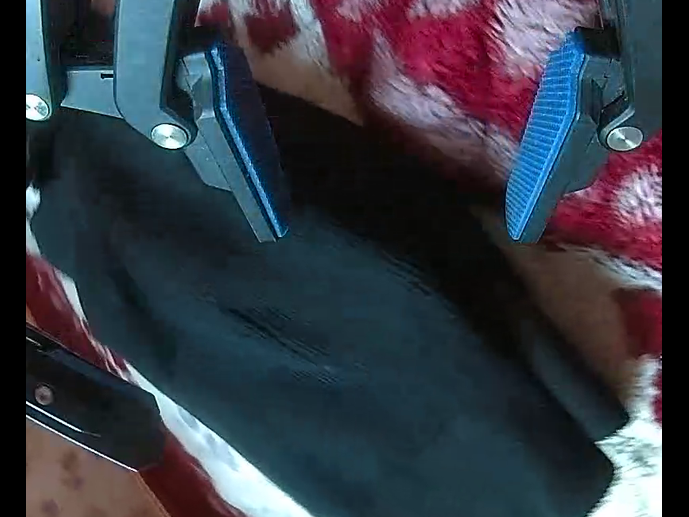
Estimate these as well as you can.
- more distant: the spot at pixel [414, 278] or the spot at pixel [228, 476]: the spot at pixel [228, 476]
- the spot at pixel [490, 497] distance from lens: 13.0cm
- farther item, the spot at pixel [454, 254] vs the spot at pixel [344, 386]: the spot at pixel [344, 386]
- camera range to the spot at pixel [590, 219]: 11.9cm
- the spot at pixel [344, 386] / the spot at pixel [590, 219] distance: 8.8cm
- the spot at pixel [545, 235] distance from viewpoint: 12.8cm
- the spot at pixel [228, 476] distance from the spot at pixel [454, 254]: 24.6cm
